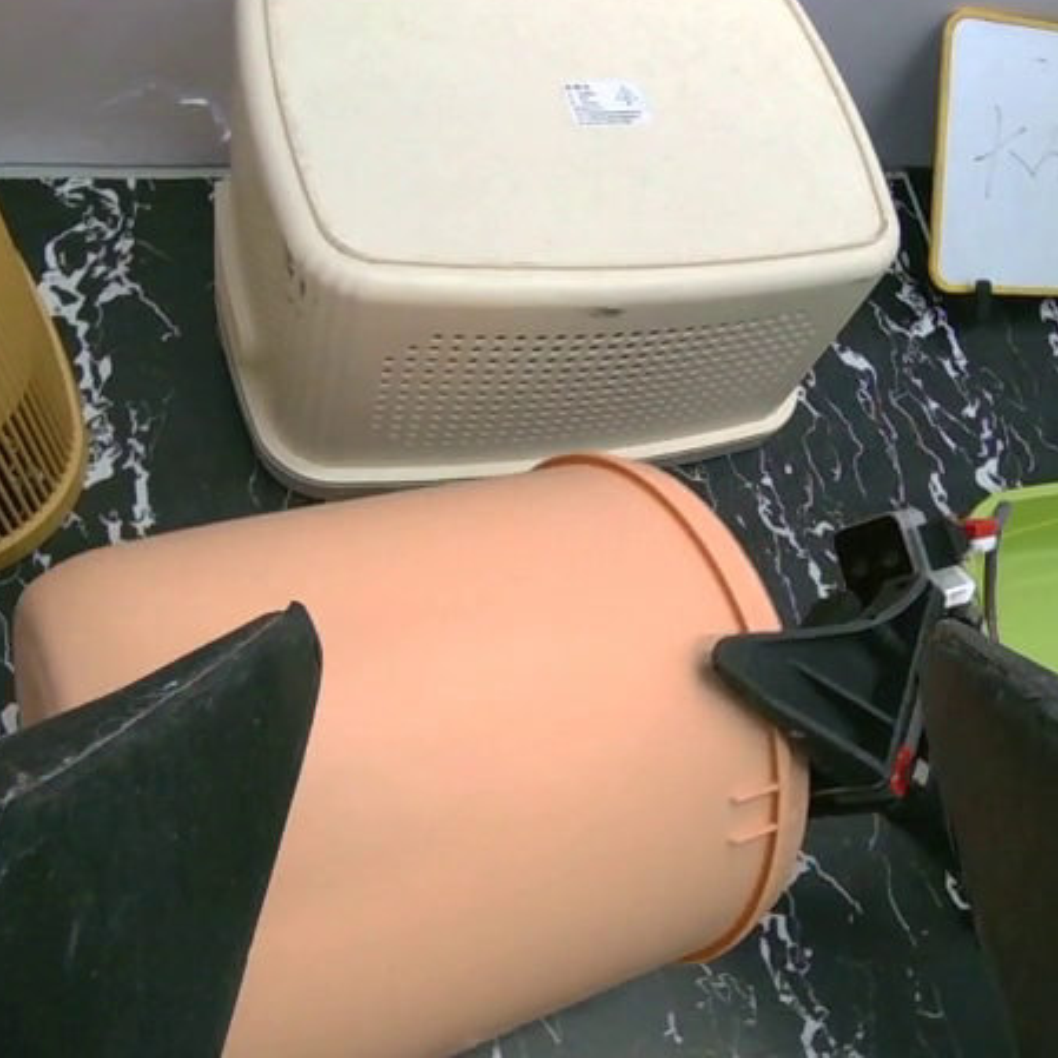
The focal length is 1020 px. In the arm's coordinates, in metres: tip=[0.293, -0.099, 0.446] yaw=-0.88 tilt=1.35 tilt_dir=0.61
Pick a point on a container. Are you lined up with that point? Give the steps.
Container: at (545, 832)
Where the gripper would land if lowered straight down: (413, 824)
Error right in the picture: about 0.044 m
Error up in the picture: about 0.001 m
Picture right, in the arm's axes = (cos(yaw), sin(yaw)) = (cos(-0.88), sin(-0.88)) = (0.637, -0.771)
Picture up, in the arm's axes = (-sin(yaw), cos(yaw)) = (0.771, 0.637)
Move = error right * picture right + error up * picture up = 0.044 * (0.637, -0.771) + 0.001 * (0.771, 0.637) = (0.029, -0.033) m
Target = tip + move = (0.293, -0.099) + (0.029, -0.033) = (0.322, -0.132) m
Length of the move = sqrt(0.029^2 + (-0.033)^2) = 0.044 m
Lined up (within 0.02 m)? 0.044 >= 0.02, so no
